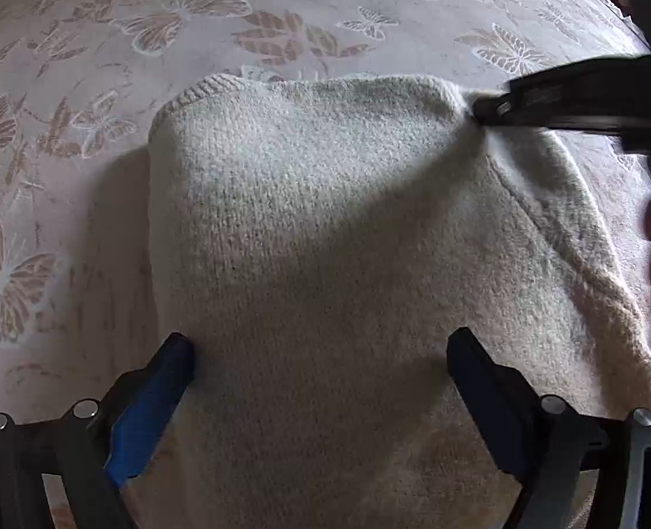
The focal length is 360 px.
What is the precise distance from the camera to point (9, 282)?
0.588ft

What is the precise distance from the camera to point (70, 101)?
0.796ft

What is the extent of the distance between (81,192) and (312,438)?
0.224 meters

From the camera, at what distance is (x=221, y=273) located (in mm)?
142

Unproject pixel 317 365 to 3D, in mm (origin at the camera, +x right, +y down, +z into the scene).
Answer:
(-3, 38, 132)

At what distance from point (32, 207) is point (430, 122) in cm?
28.7

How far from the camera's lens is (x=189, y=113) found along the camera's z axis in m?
0.174

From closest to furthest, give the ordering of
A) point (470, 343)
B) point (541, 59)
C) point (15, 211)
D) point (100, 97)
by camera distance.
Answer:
1. point (470, 343)
2. point (15, 211)
3. point (100, 97)
4. point (541, 59)

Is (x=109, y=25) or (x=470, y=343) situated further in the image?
(x=109, y=25)

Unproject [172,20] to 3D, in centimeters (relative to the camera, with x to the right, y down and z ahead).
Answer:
(-16.6, -26.1, 29.5)

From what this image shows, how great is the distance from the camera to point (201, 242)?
0.147 metres

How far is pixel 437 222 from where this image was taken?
16.4cm

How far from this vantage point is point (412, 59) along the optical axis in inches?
11.58

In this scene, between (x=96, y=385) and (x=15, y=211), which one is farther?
(x=15, y=211)

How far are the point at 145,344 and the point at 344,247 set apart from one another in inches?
4.71

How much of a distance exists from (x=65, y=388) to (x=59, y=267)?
8.0cm

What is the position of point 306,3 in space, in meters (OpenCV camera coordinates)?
(-0.019, -0.288, 0.320)

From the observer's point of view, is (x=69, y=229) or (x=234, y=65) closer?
(x=69, y=229)

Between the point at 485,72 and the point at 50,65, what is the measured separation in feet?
1.543

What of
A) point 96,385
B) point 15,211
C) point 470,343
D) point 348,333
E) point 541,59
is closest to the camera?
point 470,343

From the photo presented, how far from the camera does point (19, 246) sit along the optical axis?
190 mm

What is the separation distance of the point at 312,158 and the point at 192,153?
60mm

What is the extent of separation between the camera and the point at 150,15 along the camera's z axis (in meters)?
0.297
